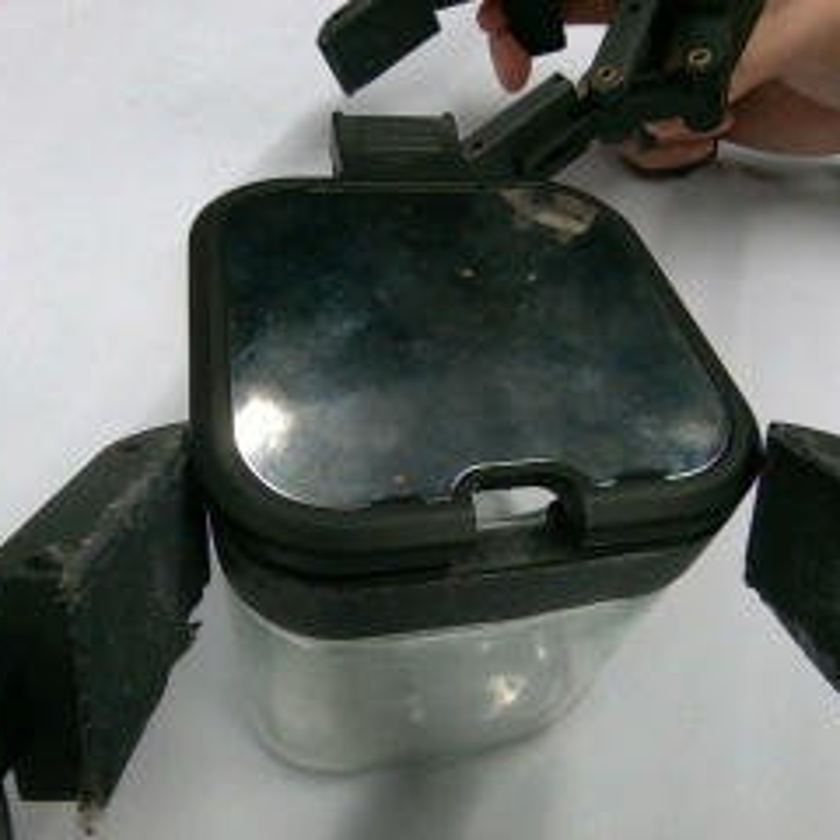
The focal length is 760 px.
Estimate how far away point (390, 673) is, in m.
0.121
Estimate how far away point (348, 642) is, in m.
0.105
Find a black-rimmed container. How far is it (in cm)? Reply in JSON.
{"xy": [453, 355], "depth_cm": 11.0}
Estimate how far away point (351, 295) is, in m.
0.116
